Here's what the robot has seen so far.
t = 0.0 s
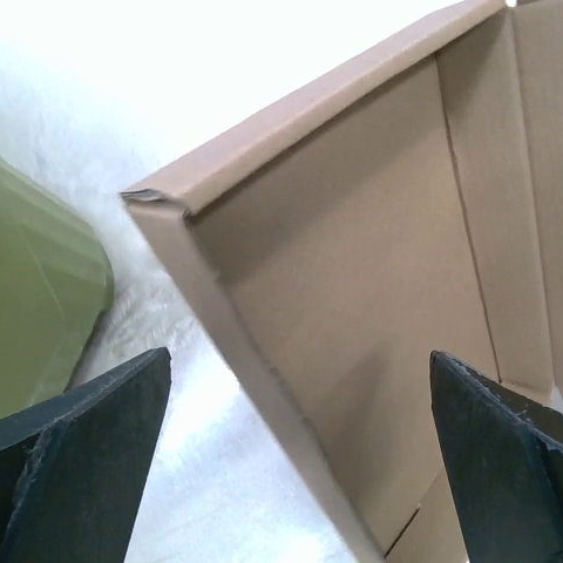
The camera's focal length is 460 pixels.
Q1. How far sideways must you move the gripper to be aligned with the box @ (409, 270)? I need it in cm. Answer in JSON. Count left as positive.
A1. {"left_cm": -4.4}

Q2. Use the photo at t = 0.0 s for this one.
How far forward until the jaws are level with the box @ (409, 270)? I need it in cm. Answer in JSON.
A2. {"estimate_cm": 4.9}

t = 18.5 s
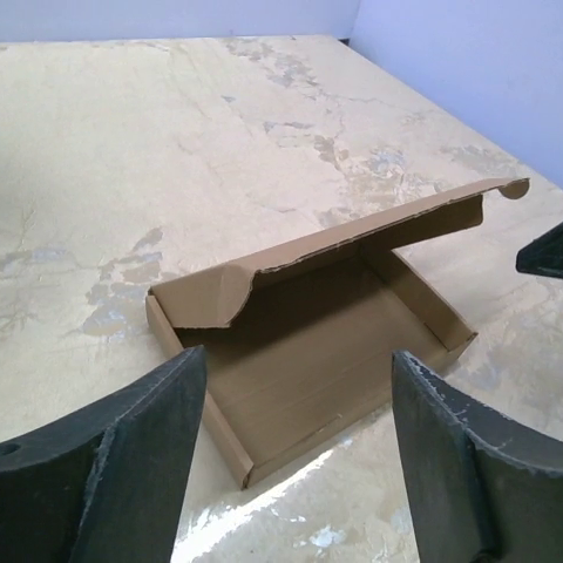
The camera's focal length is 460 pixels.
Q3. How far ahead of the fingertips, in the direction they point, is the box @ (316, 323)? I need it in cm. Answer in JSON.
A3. {"estimate_cm": 13.4}

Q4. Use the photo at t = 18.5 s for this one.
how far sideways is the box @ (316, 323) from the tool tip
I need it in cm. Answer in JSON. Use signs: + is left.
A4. {"left_cm": -0.4}

